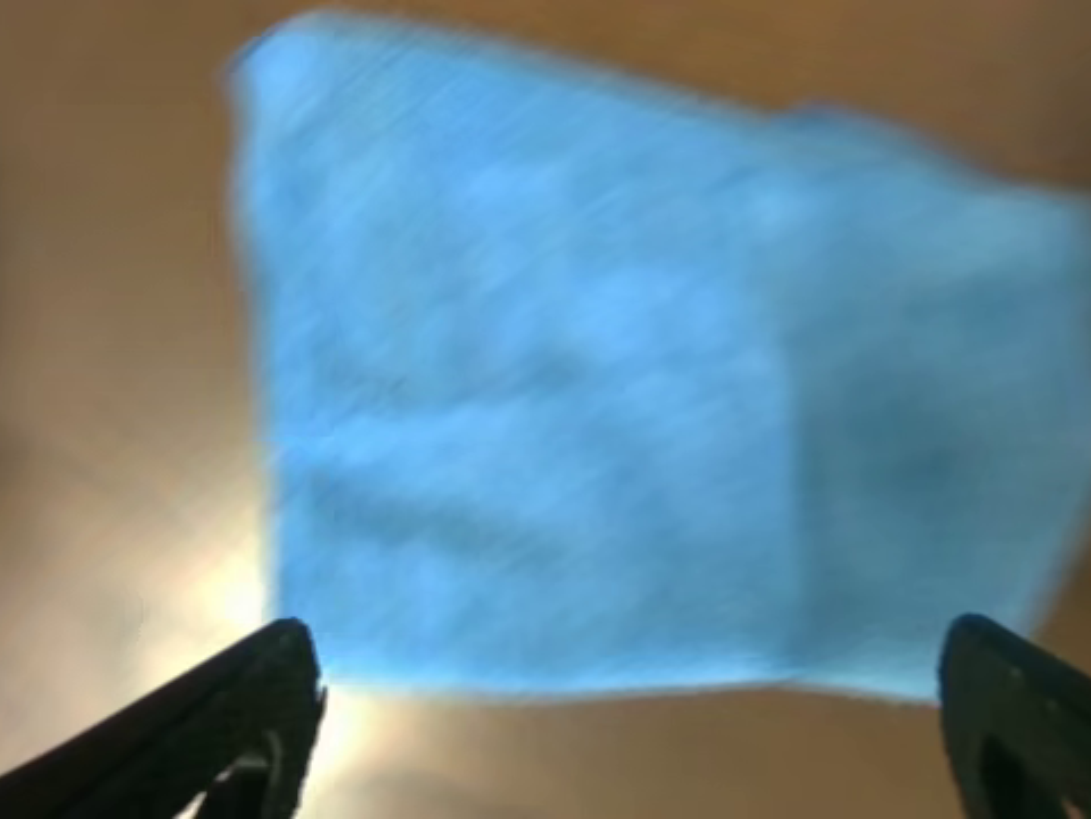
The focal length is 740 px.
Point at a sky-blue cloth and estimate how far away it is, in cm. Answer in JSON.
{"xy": [703, 362], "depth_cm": 26.7}
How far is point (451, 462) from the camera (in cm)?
26.6
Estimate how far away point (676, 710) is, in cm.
26.0
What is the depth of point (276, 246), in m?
0.28
